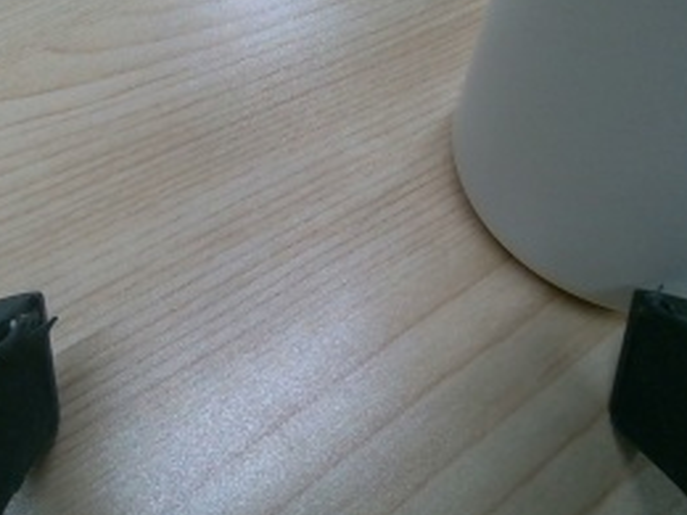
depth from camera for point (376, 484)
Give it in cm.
around 10.1 cm
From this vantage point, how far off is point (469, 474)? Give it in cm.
around 10.4 cm
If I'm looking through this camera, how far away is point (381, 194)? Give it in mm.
around 129 mm
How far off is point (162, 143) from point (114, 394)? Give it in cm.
around 5.8 cm
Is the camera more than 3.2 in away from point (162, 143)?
yes
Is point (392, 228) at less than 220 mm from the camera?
yes
